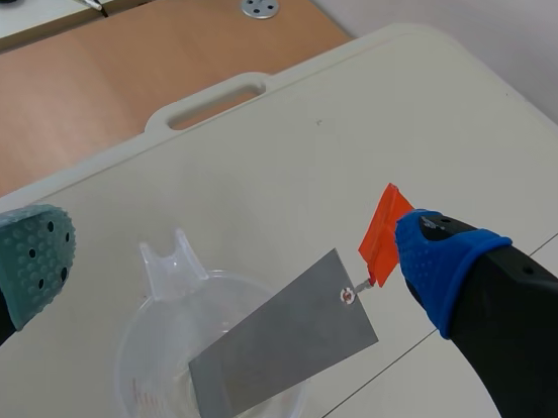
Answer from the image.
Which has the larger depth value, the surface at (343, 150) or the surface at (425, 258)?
the surface at (343, 150)
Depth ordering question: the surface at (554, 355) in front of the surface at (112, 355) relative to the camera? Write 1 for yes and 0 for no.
1
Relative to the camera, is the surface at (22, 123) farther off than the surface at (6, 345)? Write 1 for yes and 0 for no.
1
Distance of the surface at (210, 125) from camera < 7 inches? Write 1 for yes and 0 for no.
0
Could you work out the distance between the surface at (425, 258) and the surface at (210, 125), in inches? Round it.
11 inches
